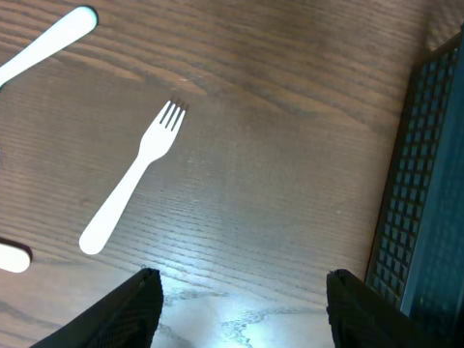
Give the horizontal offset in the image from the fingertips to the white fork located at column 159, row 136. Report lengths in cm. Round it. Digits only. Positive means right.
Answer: -7
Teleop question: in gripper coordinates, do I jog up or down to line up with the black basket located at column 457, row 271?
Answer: down
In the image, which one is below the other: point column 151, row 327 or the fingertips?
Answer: point column 151, row 327
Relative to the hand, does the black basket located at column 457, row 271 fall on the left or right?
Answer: right
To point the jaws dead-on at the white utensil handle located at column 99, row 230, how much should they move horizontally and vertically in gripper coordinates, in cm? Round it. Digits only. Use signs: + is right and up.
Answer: (-13, -10)
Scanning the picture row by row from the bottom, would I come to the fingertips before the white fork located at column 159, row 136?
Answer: yes
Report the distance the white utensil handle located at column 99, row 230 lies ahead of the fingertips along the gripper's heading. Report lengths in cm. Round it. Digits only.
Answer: 17
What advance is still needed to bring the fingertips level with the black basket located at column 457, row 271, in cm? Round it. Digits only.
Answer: 16
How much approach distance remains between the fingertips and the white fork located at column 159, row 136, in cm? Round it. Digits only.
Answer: 21
